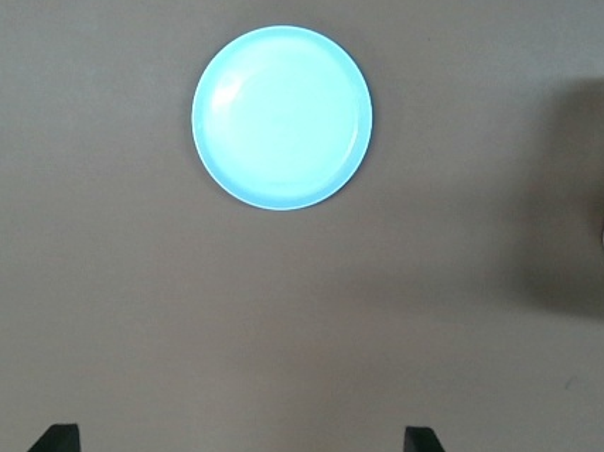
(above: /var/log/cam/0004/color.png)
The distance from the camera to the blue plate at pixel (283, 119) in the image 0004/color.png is 57.9 cm.
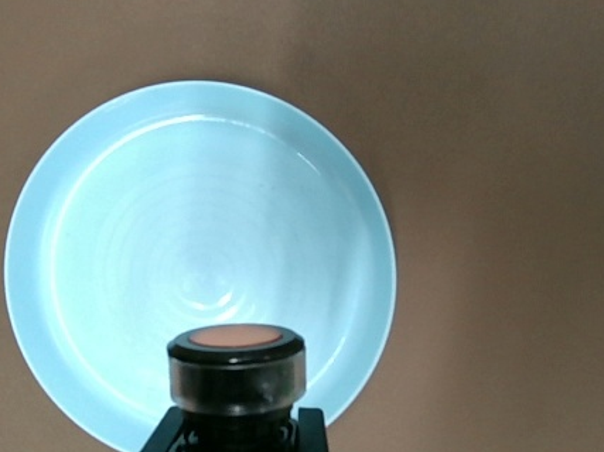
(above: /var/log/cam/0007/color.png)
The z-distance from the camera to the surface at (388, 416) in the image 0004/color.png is 64.4 cm.
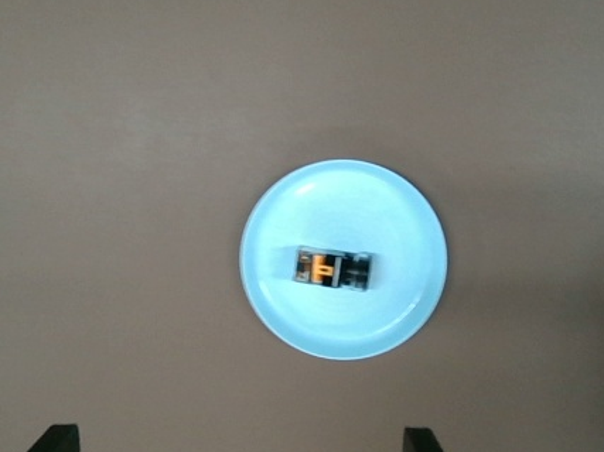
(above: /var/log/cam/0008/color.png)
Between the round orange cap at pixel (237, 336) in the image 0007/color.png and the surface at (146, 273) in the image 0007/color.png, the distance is 14.0 cm.
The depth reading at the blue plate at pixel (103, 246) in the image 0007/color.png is 26.6 cm.
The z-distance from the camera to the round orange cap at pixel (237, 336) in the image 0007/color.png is 14.1 cm.
